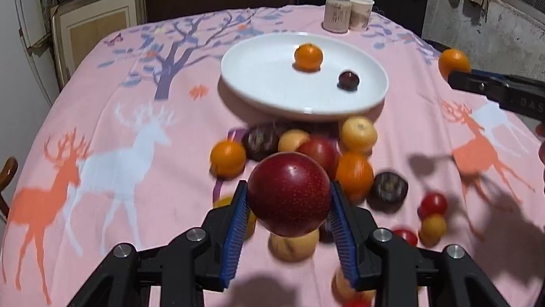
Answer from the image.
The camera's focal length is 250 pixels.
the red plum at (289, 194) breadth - 1.3 in
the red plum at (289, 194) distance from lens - 3.8 in
